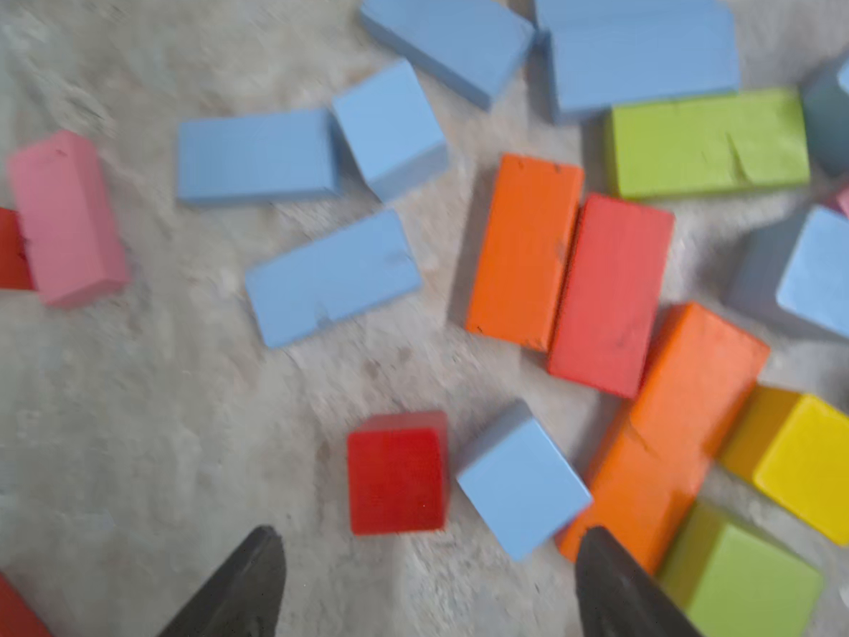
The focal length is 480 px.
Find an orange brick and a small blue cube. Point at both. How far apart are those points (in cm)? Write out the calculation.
Orange brick: pixel (669, 437), depth ~ 15.2 cm
Small blue cube: pixel (520, 479), depth ~ 14.3 cm
Gap in the image plane ~ 4.9 cm
Depth gap = 15.2 - 14.3 = 0.9 cm
Distance = sqrt(gap in the image plane**2 + depth gap**2) = sqrt(4.9**2 + 0.9**2) = 5.0 cm
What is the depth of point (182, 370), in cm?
18.7
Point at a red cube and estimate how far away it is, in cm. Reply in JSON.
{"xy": [396, 473], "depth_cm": 14.7}
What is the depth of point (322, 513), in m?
0.176
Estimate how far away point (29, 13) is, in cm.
20.7
